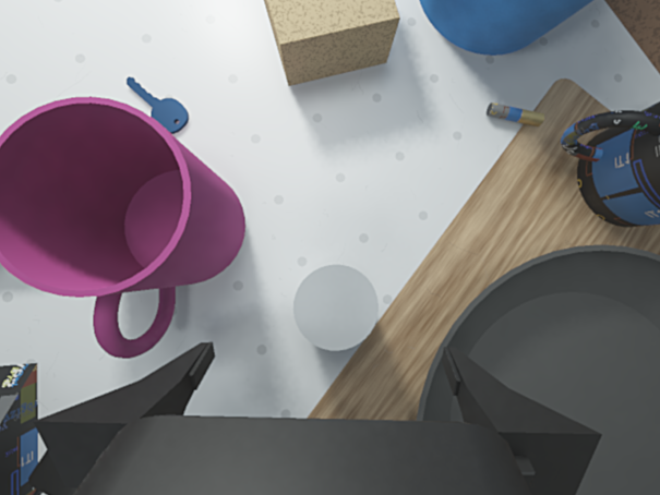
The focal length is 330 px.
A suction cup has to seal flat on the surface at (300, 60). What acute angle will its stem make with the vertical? 90°
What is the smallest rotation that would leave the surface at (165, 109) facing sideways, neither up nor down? 90°
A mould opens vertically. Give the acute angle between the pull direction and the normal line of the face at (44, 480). 1°
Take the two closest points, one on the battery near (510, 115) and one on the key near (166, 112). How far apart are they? 9.3 inches
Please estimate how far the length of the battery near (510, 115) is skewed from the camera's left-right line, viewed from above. 10°
